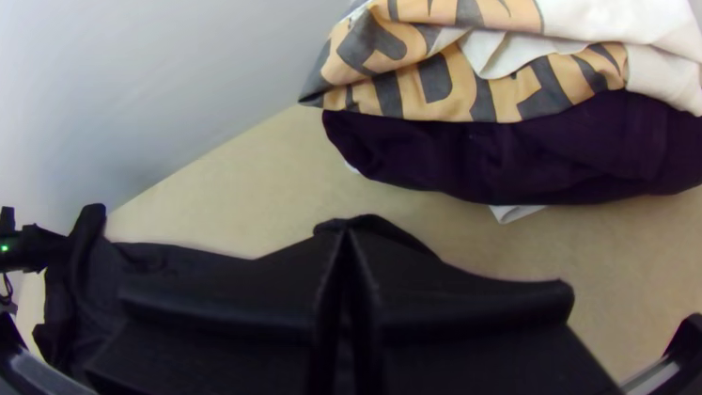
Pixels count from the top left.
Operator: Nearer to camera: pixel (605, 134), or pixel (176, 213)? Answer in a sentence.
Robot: I'd say pixel (605, 134).
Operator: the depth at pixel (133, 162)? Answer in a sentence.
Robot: Pixel (133, 162) sits about 51.9cm away.
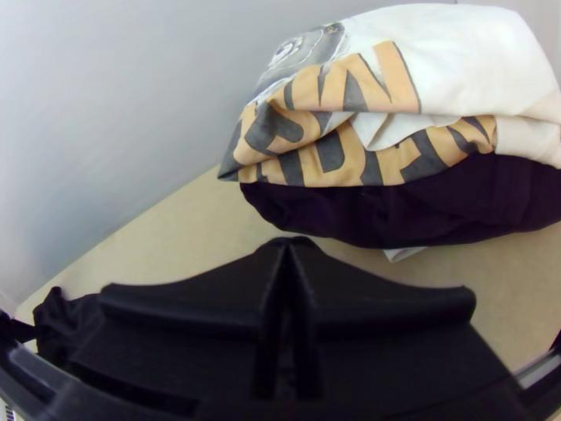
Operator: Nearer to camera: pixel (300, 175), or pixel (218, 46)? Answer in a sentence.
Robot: I'd say pixel (300, 175).
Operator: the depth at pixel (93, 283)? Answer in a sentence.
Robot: Pixel (93, 283) sits about 37.5cm away.
